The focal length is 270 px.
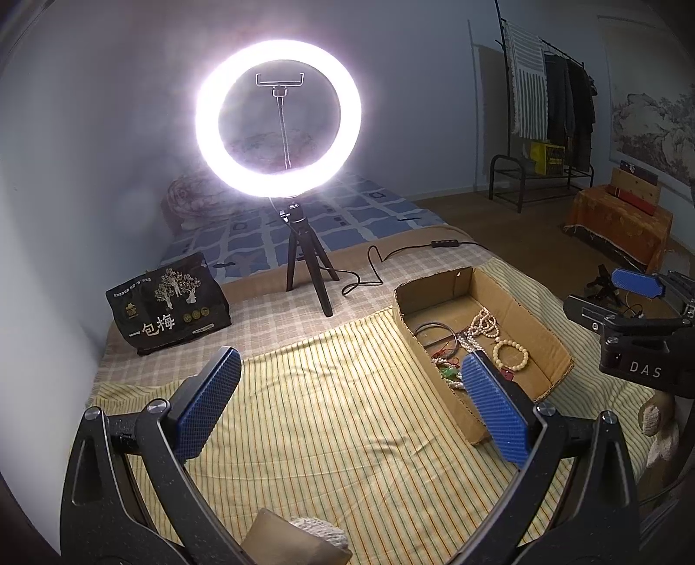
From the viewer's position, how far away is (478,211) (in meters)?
1.683

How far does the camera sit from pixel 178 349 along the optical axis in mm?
424

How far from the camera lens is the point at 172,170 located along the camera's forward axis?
3.229ft

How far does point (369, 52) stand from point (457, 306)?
5.636ft

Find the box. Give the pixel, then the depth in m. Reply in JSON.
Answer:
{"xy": [461, 279], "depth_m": 0.445}

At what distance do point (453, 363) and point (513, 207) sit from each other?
184.2cm

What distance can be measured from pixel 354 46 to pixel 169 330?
1808mm

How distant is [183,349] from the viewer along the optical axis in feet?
1.393

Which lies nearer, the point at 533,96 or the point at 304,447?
the point at 304,447

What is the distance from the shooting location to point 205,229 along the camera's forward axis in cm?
101.8

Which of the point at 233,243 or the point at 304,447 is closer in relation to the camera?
the point at 304,447

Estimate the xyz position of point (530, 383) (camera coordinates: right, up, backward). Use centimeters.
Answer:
(25.2, -15.1, -28.5)

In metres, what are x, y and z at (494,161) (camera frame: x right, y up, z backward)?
(1.100, 0.854, -1.669)

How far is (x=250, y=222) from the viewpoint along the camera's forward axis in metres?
0.998

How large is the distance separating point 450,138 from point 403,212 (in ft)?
4.357

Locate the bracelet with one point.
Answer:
(511, 353)

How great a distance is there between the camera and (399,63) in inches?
54.17

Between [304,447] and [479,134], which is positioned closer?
[304,447]

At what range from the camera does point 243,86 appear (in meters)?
0.295
